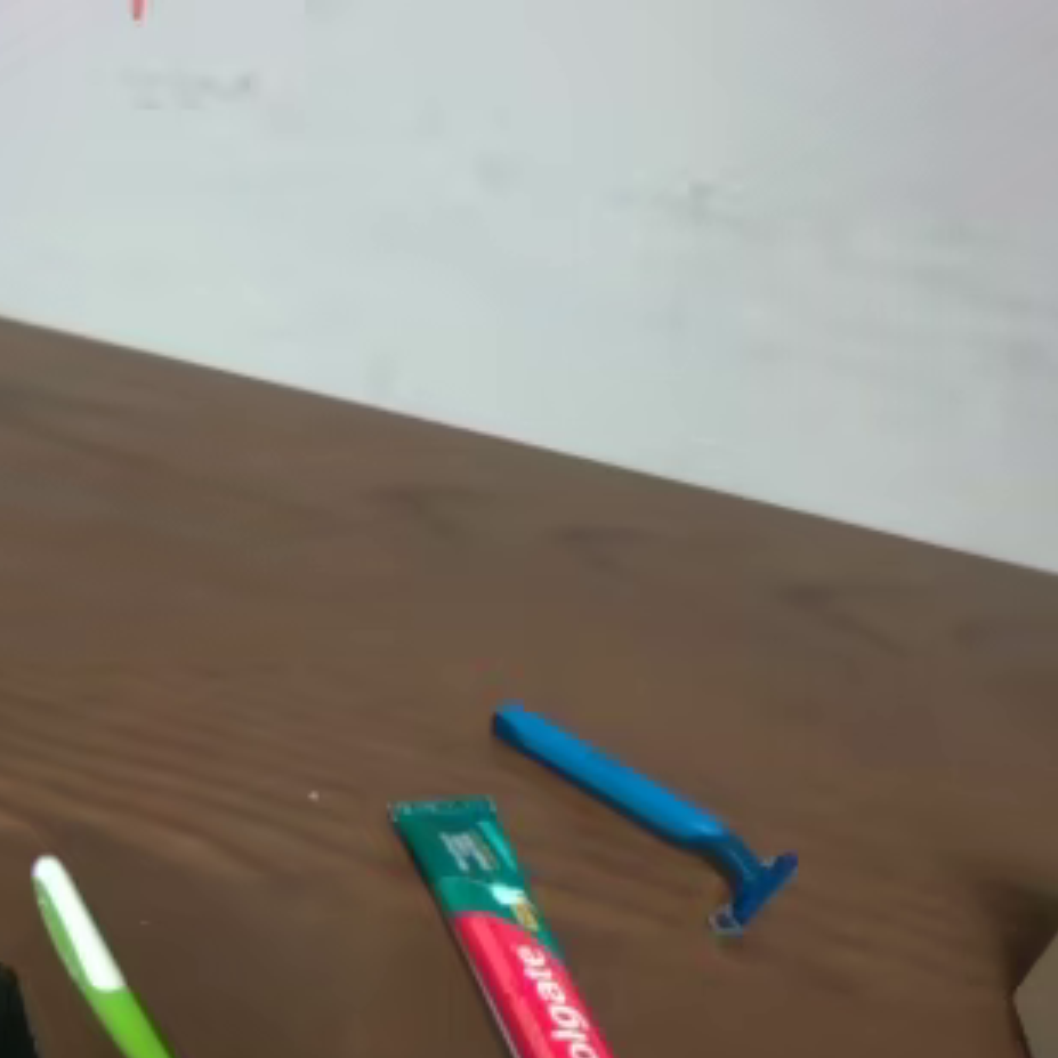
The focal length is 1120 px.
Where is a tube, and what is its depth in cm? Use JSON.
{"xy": [450, 826], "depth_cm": 33.4}
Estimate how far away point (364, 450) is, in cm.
56.2
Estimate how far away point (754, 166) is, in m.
0.534
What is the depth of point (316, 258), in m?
0.567
